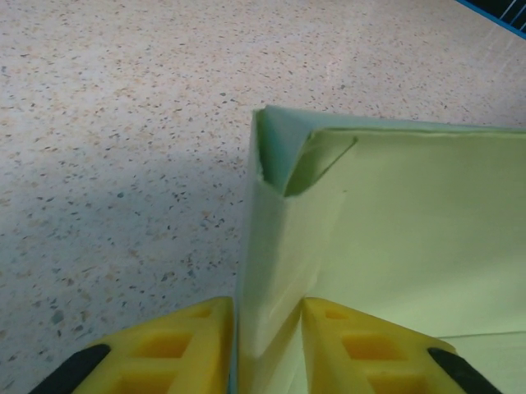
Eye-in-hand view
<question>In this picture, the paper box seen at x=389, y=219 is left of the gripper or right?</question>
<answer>Right</answer>
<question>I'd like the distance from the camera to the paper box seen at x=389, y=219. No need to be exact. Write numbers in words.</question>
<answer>Eleven centimetres</answer>
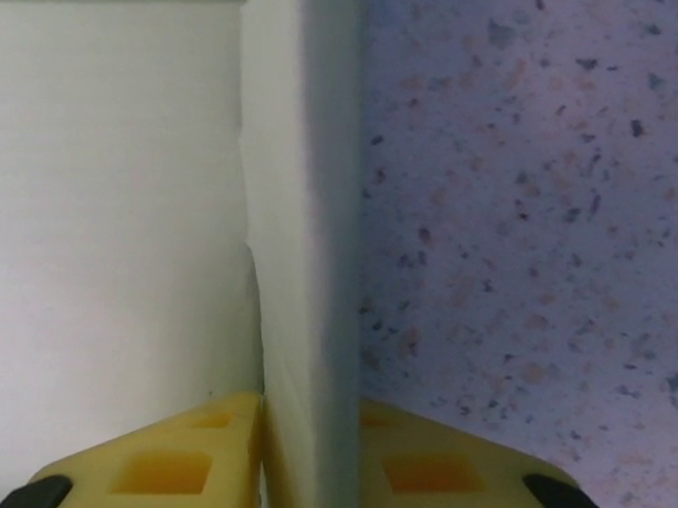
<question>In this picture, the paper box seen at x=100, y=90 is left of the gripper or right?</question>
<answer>Left</answer>
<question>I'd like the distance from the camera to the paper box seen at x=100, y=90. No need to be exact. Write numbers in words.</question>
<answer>Eight centimetres</answer>
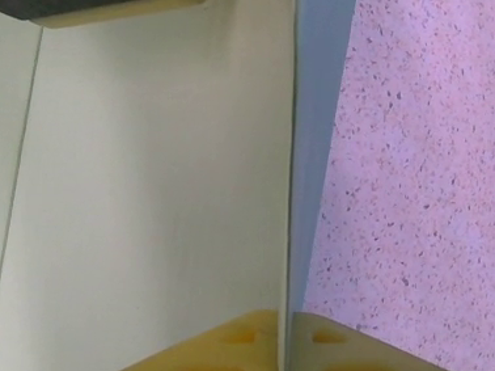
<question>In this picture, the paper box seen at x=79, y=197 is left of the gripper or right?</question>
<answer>Left</answer>
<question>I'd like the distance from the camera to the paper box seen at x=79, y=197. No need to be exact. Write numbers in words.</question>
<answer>Sixteen centimetres</answer>
